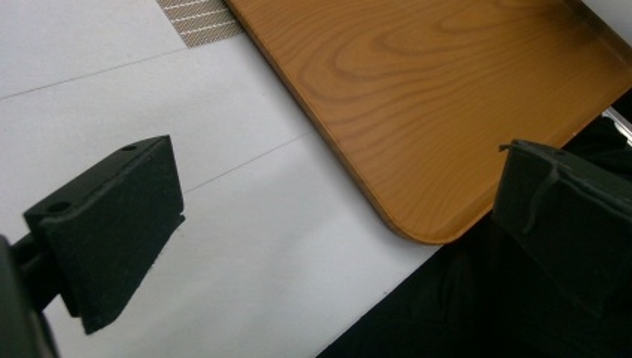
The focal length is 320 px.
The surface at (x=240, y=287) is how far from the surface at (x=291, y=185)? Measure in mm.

64

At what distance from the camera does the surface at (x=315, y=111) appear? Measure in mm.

216

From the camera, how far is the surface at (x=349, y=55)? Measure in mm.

246

